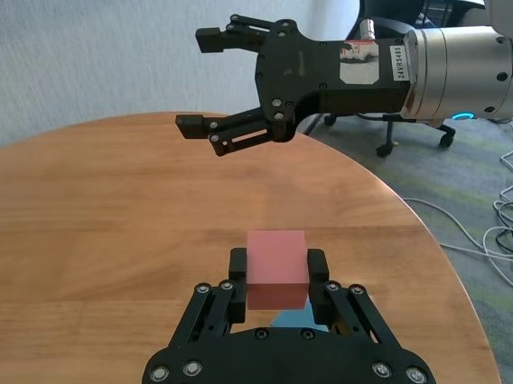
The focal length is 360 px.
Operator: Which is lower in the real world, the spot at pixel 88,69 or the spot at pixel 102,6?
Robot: the spot at pixel 88,69
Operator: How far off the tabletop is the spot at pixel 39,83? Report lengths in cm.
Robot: 4.9 cm
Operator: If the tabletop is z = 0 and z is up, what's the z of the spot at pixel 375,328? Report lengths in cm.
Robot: 14.6 cm
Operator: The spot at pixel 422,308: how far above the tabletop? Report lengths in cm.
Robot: 0.0 cm
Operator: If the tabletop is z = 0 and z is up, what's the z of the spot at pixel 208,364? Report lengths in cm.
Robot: 16.4 cm
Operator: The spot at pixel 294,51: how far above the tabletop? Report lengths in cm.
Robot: 17.8 cm
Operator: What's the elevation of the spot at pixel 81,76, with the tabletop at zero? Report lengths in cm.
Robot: 3.0 cm
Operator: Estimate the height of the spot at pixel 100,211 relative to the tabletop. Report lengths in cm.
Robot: 0.0 cm
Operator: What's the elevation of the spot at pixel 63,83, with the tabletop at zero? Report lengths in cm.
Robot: 3.3 cm
